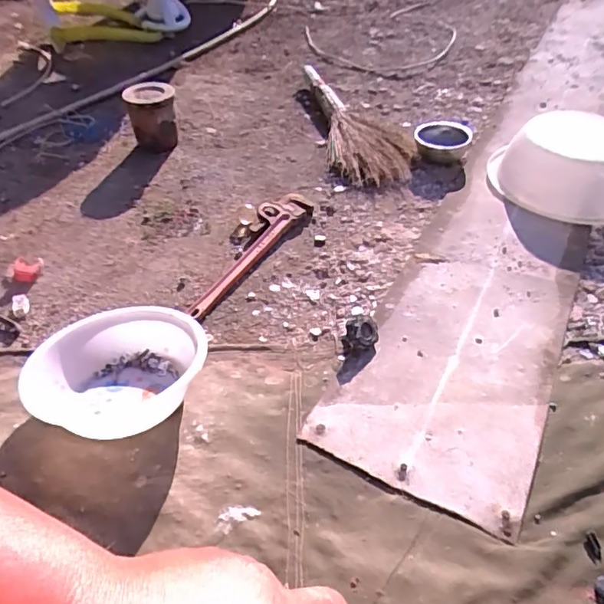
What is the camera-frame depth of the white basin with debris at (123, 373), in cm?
77.8
